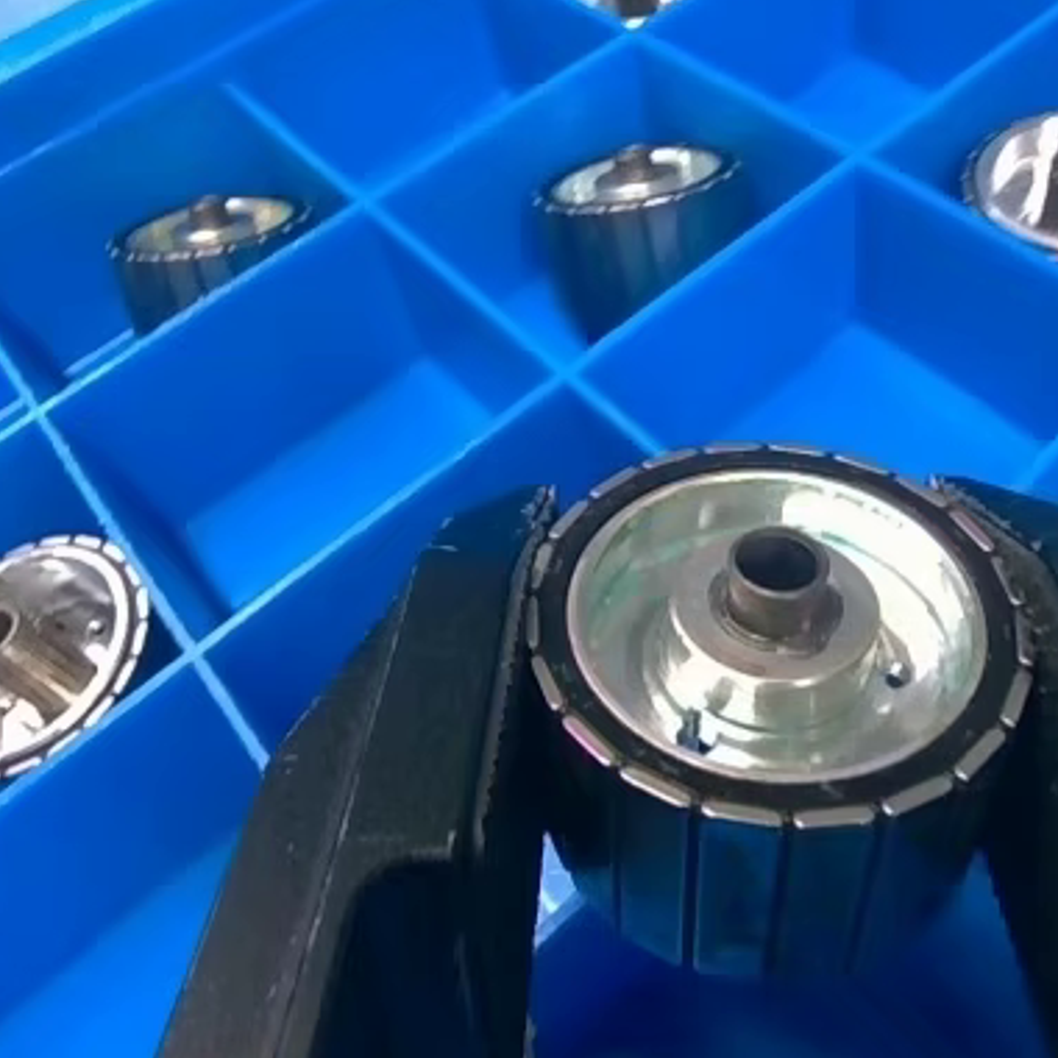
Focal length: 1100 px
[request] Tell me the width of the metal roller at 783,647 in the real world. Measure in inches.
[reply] I'd put it at 1.2 inches.
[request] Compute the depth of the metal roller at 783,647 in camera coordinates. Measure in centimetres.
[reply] Roughly 7.2 centimetres from the viewpoint.
